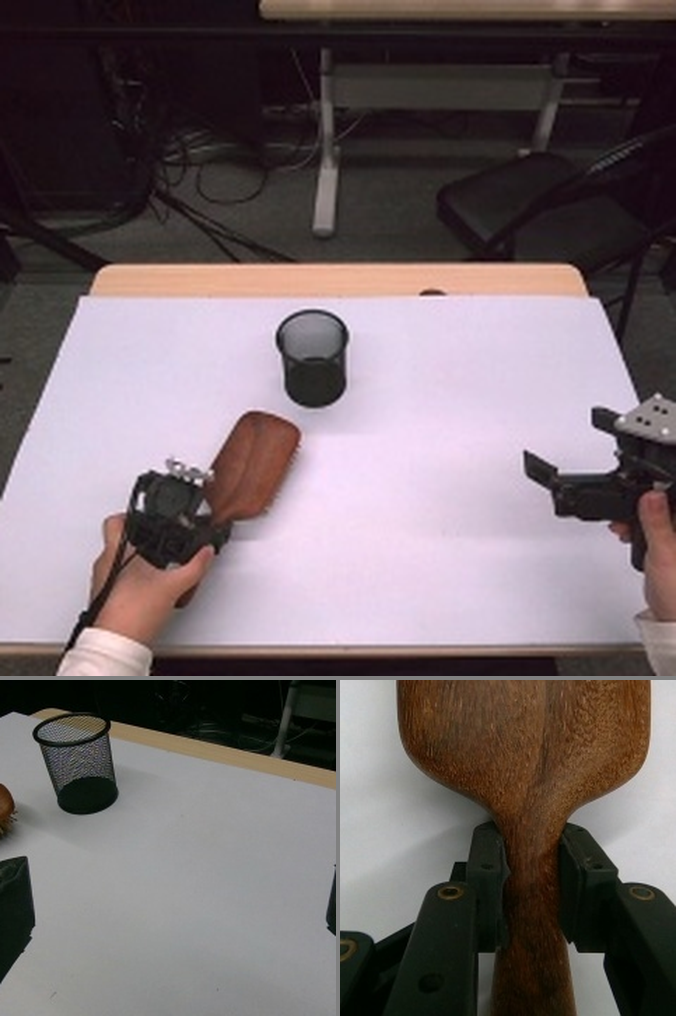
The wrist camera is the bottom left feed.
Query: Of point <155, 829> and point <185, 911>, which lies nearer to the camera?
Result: point <185, 911>
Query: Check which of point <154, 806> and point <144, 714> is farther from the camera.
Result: point <144, 714>
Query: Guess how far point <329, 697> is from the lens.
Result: 142.0 centimeters
